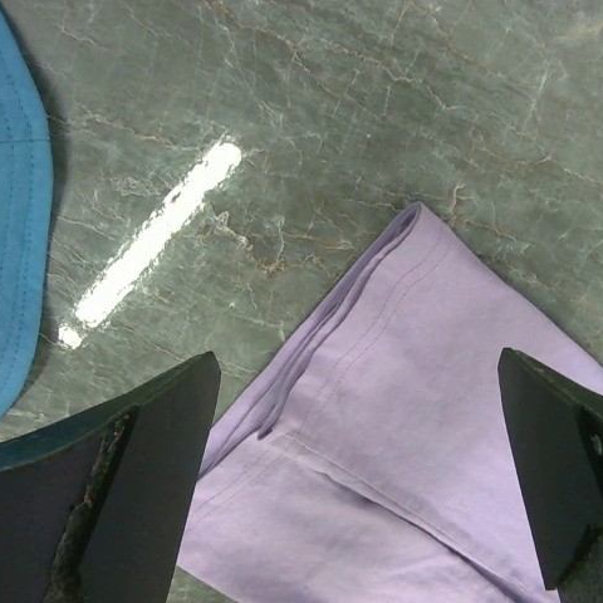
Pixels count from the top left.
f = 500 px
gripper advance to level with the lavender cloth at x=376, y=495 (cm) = 0.9
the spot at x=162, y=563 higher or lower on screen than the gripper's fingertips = lower
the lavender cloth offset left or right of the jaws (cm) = right: 0.9
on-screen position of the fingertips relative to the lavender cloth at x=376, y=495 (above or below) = above
